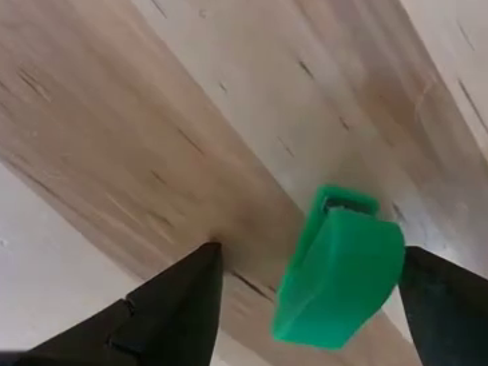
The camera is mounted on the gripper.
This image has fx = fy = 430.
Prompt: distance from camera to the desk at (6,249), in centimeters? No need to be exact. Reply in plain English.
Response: The desk at (6,249) appears at a camera distance of 10 cm.

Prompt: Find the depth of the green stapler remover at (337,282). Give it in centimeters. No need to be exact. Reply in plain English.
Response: Seen from the camera, the green stapler remover at (337,282) lies at a depth of 9 cm.

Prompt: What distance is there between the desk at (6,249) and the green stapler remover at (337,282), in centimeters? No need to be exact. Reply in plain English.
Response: A straight line from the desk at (6,249) to the green stapler remover at (337,282) would be 8 cm long.

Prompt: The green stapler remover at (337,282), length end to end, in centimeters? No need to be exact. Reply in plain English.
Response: The maximum extent of the green stapler remover at (337,282) is roughly 4 cm.

